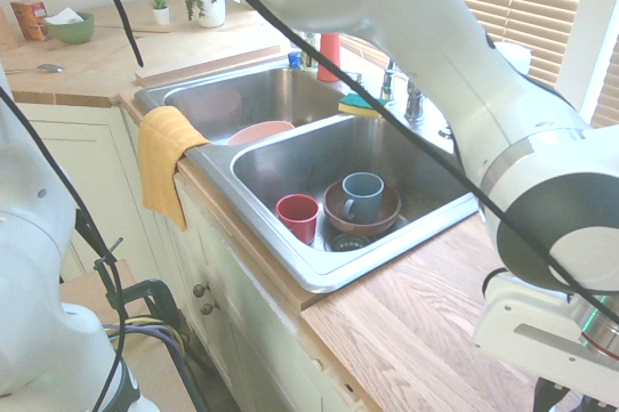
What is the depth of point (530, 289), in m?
0.368
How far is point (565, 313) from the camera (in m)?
0.352
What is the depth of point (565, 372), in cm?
37.3
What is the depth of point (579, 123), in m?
0.294
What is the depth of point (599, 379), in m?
0.362
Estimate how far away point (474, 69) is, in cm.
32.3
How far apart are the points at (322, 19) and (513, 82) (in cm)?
18.1
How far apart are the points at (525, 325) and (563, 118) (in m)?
0.176
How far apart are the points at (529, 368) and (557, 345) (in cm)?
3.6
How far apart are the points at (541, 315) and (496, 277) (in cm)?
4.4
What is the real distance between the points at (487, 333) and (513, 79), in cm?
21.3
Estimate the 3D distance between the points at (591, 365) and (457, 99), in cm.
23.7
